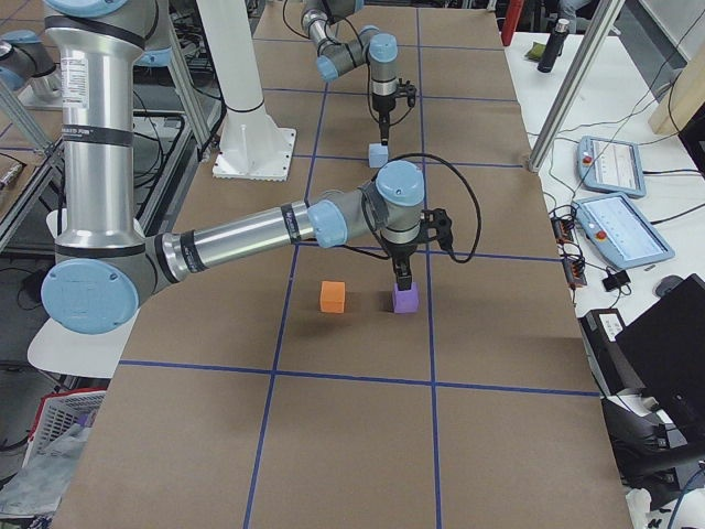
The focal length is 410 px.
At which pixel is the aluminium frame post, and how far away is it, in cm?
(604, 20), 101.9 cm
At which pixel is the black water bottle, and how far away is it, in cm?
(551, 52), 192.8 cm
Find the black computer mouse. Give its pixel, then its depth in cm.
(665, 283), 126.9 cm
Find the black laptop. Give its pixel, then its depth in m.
(665, 347), 0.867 m
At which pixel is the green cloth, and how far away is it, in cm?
(538, 49), 203.3 cm
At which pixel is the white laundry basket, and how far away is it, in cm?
(56, 412), 161.9 cm
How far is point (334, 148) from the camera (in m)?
1.505
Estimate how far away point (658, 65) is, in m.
3.435
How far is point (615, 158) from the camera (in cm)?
160.2
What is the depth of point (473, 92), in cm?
170.4
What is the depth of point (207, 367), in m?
1.024
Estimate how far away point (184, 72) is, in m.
1.230
